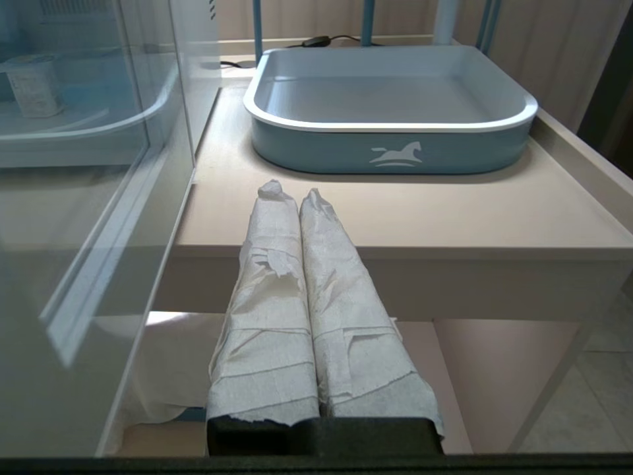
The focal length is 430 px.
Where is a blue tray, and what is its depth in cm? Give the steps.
Pixel: (391, 142)
Edge pixels: (244, 105), (537, 105)
Apparent span = 537 - 244 = 293 px
Actual span ≈ 34.2 cm
Distance = focal length · actual span / apparent span = 430 · 34.2 / 293 = 50.2 cm
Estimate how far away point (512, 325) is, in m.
0.615
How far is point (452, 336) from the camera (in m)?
0.835
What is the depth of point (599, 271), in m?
0.402
